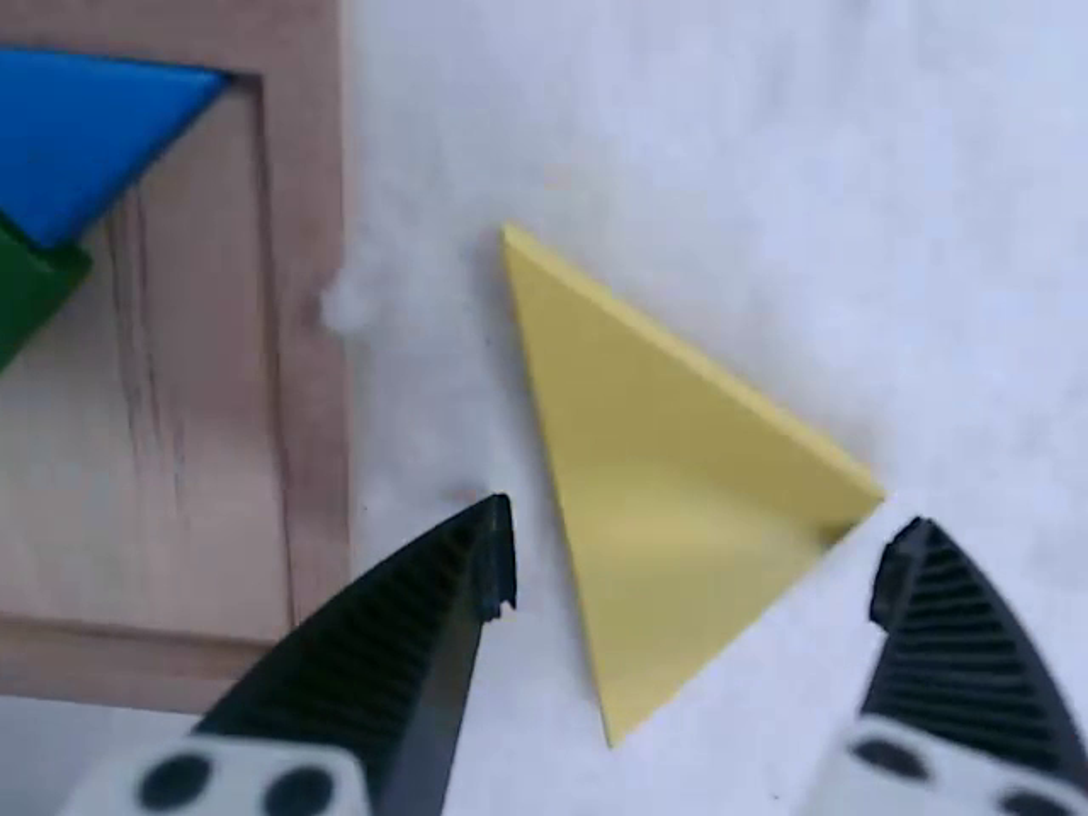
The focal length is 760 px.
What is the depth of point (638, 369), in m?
0.107
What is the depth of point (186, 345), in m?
0.113
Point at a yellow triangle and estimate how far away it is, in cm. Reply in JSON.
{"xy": [670, 487], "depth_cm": 11.5}
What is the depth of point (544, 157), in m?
0.100
